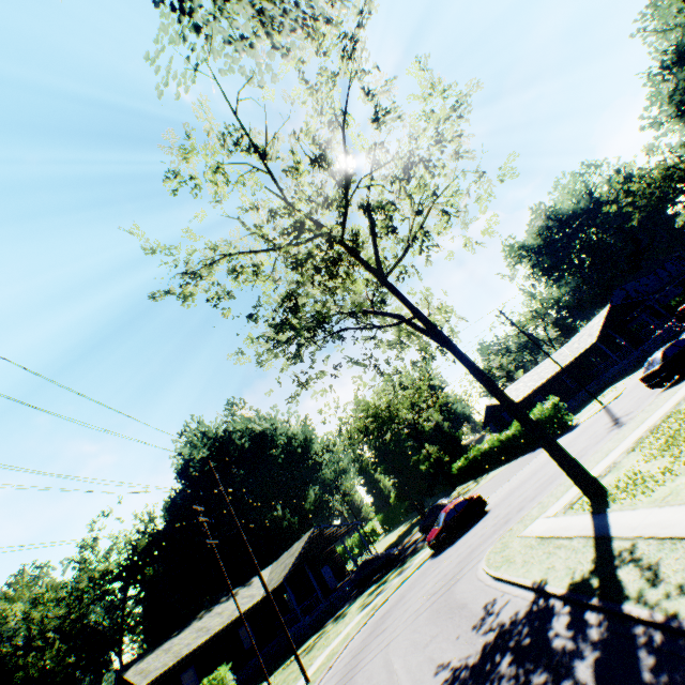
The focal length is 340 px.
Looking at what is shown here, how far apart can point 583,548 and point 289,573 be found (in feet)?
93.4

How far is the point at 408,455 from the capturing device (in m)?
59.8

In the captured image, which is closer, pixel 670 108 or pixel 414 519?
pixel 670 108

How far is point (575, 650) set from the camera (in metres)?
6.36

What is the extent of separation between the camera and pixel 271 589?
30.3 metres

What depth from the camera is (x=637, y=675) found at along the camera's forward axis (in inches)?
199

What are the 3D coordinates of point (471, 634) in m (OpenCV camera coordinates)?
(3.61, 8.16, 9.59)

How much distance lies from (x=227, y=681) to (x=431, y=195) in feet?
81.1

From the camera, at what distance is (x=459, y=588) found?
13.4 m

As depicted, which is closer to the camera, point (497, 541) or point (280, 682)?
point (497, 541)

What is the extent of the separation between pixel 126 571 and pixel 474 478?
4672 centimetres

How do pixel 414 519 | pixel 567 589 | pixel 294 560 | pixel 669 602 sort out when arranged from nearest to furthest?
1. pixel 669 602
2. pixel 567 589
3. pixel 294 560
4. pixel 414 519

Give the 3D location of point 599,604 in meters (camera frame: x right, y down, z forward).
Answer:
(5.12, 5.20, 6.81)

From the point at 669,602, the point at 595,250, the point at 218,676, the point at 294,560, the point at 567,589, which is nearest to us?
the point at 669,602

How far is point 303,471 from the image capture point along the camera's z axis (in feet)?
212

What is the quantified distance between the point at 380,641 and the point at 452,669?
719 centimetres

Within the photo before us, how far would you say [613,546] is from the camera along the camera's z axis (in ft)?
27.3

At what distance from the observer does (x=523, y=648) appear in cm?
745

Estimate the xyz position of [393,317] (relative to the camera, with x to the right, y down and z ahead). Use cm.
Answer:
(263, -130, 1769)

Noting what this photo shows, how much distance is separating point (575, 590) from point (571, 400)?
4021cm

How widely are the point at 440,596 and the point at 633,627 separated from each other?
9.96 meters

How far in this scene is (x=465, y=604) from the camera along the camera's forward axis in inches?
464

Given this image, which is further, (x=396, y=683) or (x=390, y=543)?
(x=390, y=543)
